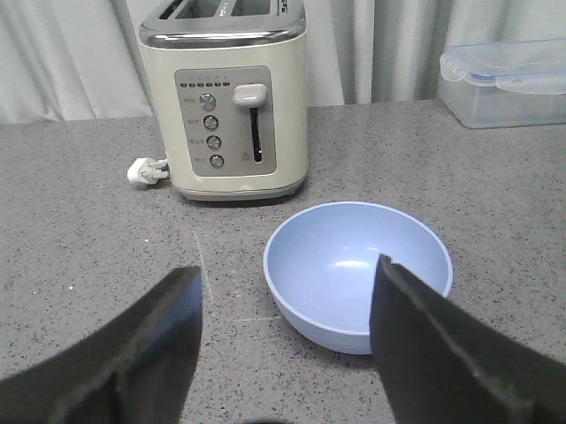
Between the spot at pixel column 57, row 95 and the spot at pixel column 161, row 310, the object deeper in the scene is the spot at pixel column 57, row 95.
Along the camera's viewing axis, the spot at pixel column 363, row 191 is 0.479 metres out.
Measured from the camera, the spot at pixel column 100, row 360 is 0.071 metres away.
